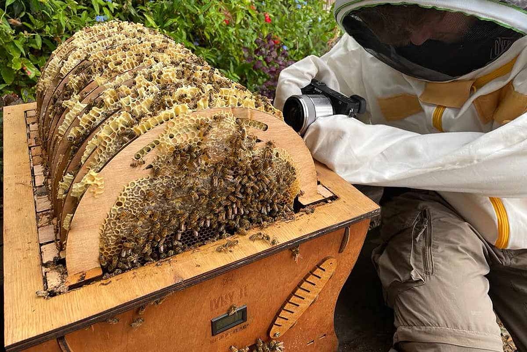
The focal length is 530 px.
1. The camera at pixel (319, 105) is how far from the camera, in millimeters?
796
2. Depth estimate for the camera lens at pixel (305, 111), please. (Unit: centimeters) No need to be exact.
78
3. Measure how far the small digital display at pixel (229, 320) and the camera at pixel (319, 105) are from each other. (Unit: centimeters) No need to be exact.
34
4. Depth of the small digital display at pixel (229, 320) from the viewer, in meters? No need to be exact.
0.66
